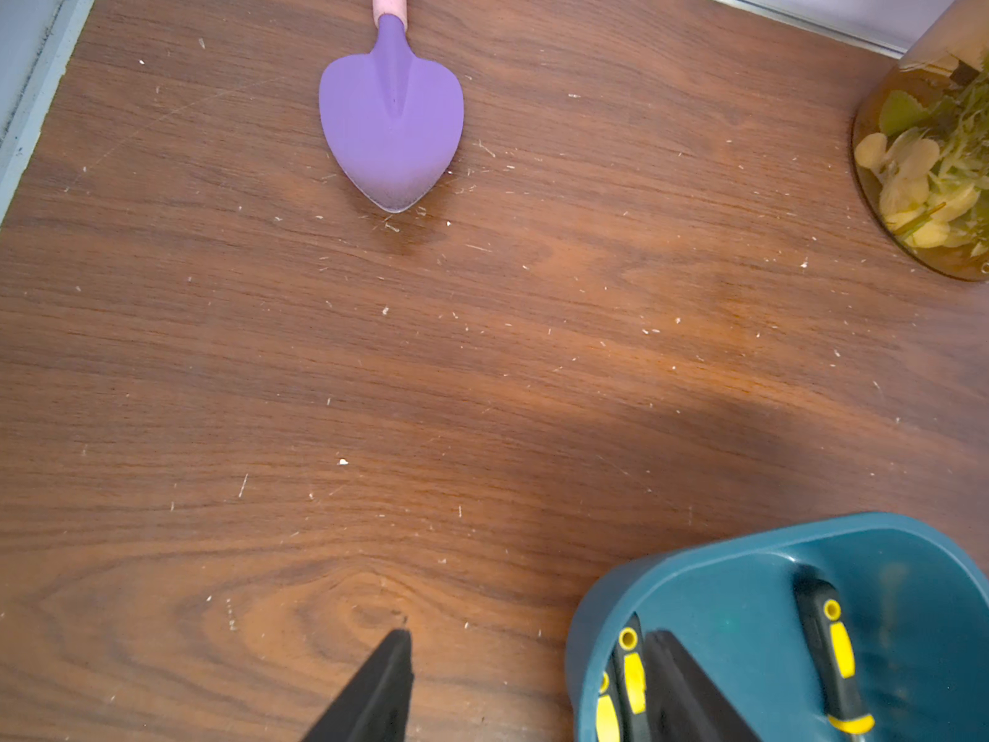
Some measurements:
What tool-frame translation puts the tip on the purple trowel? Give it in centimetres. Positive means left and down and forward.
[+6.8, -11.1, +19.3]
